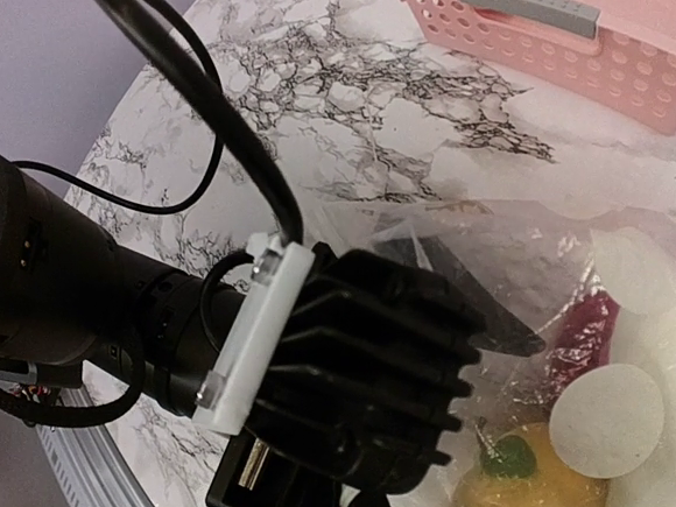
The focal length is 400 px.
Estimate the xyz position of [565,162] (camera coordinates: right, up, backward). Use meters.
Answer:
(0.136, 0.055, -0.211)

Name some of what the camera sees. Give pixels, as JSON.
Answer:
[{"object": "green stem", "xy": [508, 456]}]

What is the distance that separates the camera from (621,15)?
209 mm

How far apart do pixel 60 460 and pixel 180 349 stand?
15.63 inches

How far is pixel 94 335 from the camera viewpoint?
0.397ft

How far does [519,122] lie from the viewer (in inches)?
9.08

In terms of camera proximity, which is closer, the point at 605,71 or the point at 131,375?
the point at 131,375

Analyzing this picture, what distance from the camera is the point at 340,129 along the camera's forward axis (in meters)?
0.293

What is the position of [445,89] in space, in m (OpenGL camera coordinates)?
(0.076, 0.116, -0.262)

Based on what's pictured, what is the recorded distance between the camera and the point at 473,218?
228 millimetres

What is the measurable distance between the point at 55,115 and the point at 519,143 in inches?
24.69

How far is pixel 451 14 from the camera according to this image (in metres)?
0.221

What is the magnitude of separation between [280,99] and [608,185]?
26.7cm

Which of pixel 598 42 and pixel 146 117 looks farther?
pixel 146 117

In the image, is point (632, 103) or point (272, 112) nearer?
point (632, 103)

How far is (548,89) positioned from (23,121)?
0.662 metres

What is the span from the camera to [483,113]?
0.800 ft

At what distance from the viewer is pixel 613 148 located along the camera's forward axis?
19.8 centimetres
